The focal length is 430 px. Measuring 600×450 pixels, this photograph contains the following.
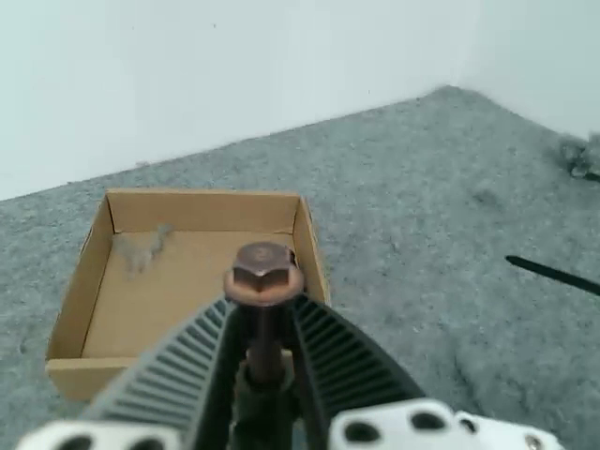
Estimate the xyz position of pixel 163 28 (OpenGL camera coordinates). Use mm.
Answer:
(-135, 203, -444)

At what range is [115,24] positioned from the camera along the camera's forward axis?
417mm

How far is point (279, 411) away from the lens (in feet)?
0.45

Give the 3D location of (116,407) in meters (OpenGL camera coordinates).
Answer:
(-0.033, -0.034, -0.080)

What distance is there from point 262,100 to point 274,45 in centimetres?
7.2

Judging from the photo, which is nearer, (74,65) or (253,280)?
(253,280)

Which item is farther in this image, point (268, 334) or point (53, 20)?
point (53, 20)

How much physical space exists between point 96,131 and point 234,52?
18.2 centimetres

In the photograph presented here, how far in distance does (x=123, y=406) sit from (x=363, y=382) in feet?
0.15

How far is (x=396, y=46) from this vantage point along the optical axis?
0.64m

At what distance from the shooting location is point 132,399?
0.08 metres

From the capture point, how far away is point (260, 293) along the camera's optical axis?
0.382 feet

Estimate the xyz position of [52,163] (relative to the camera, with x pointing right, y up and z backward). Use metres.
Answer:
(-0.265, 0.066, -0.469)

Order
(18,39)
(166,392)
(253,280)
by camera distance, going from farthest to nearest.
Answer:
(18,39) → (253,280) → (166,392)

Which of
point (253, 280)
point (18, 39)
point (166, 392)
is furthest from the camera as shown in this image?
point (18, 39)

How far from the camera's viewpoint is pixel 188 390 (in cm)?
8.5

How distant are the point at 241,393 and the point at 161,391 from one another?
2.12 inches

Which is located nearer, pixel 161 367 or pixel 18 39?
pixel 161 367

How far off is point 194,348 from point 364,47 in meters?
0.59

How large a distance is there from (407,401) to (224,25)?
0.48 m

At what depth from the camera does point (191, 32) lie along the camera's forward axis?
1.520ft

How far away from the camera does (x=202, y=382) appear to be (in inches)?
3.42

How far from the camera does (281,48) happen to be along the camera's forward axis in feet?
1.76
